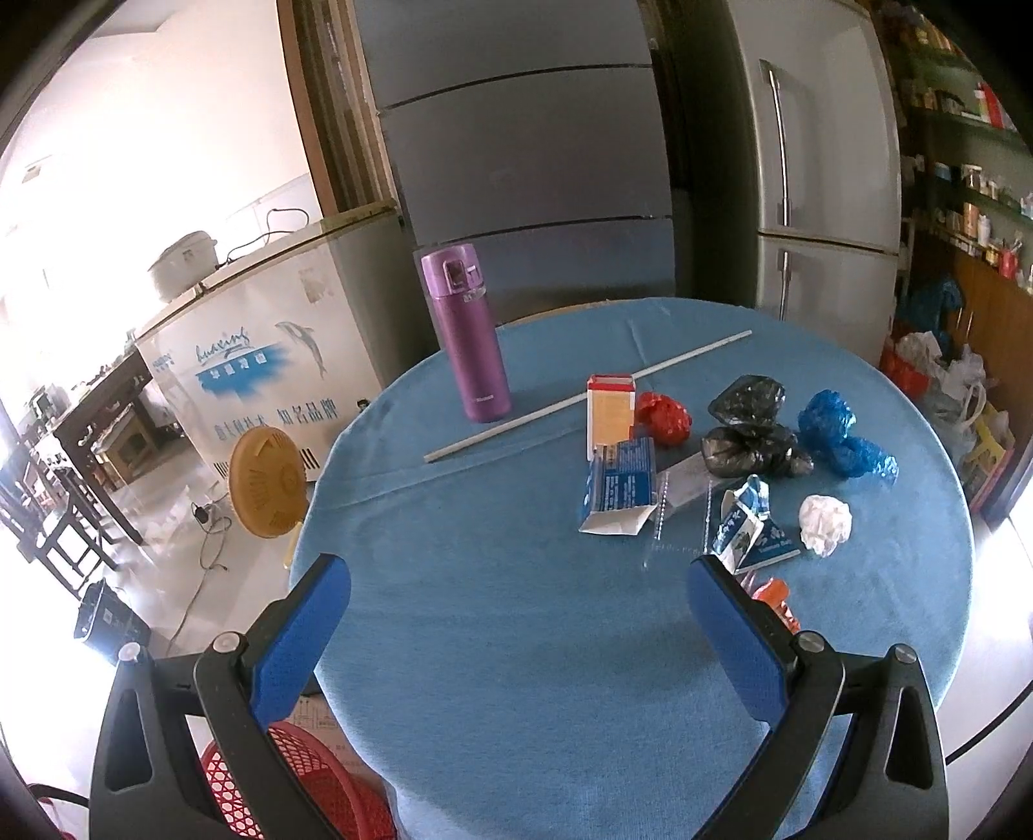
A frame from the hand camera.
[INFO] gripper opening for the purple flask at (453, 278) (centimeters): 6.0
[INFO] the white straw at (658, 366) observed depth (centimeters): 54.0
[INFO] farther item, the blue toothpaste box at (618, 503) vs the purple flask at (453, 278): purple flask
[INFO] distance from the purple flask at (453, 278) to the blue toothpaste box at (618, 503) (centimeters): 27.8
